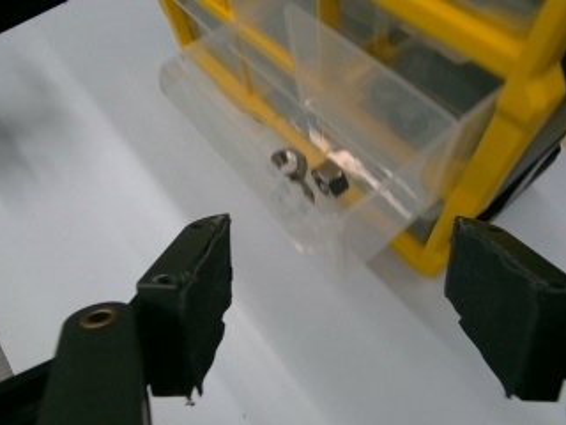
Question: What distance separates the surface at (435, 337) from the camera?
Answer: 0.292 m

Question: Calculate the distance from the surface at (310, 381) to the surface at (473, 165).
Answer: 0.195 m

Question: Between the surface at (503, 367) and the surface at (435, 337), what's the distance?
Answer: 0.239 m

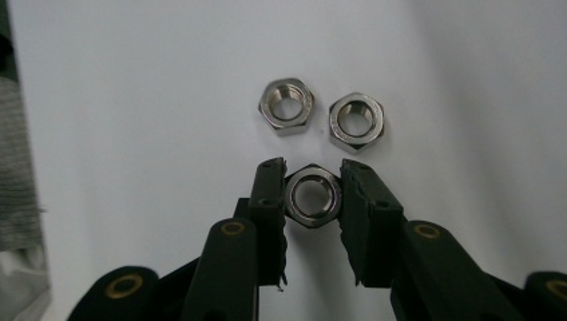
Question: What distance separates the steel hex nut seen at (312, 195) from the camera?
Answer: 0.101 m

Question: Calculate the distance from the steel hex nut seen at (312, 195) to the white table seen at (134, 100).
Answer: 0.099 m

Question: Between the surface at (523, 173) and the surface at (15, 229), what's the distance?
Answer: 0.307 m

